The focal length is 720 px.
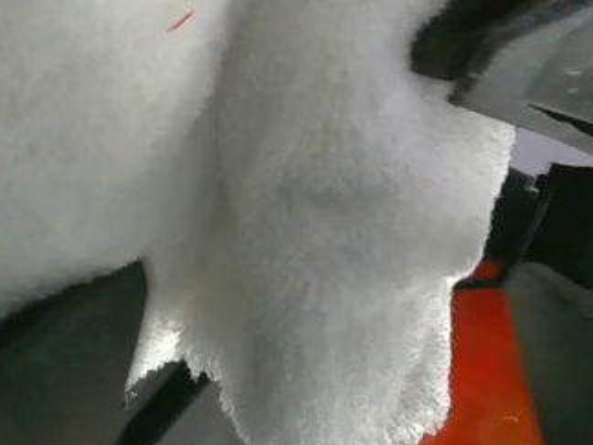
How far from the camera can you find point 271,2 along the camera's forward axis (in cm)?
10.4

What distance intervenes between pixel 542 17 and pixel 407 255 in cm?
4.5

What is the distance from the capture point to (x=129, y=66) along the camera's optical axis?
8.8 cm

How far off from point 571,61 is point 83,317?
3.26 inches

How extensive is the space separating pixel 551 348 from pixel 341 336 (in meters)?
0.036

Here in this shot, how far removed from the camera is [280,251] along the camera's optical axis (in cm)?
12.3

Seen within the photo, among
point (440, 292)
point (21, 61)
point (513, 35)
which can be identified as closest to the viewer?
point (21, 61)

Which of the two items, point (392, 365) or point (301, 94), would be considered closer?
point (301, 94)

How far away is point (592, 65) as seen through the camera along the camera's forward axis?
0.366 ft

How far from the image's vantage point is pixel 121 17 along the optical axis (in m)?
0.082

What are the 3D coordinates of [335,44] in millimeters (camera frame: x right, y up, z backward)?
(6, 27, -107)

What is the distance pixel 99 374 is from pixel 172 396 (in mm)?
156

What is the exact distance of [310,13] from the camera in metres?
0.104

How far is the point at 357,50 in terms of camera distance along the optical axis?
0.350 ft

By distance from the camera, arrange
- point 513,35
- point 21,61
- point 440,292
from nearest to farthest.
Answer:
point 21,61, point 513,35, point 440,292

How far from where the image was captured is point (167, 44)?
0.091m

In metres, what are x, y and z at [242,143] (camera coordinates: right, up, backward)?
(-0.009, 0.013, -0.116)

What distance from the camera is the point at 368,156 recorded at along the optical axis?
115mm

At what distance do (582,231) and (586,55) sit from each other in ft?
0.989

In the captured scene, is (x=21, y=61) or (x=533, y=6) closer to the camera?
(x=21, y=61)

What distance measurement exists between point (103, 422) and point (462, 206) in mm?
70

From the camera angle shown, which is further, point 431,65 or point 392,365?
point 392,365

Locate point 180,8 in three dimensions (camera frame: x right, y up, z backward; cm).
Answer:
(-1.5, 2.7, -8.9)
